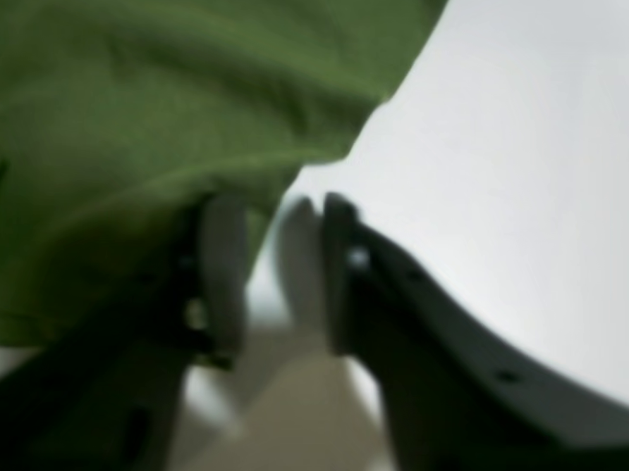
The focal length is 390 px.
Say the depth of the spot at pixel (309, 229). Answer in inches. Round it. 5 in
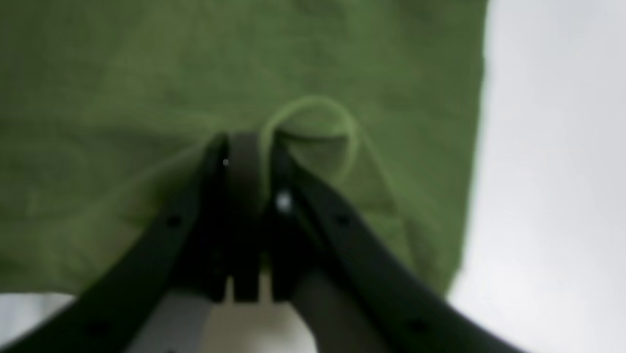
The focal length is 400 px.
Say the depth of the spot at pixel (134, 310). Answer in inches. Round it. 2 in
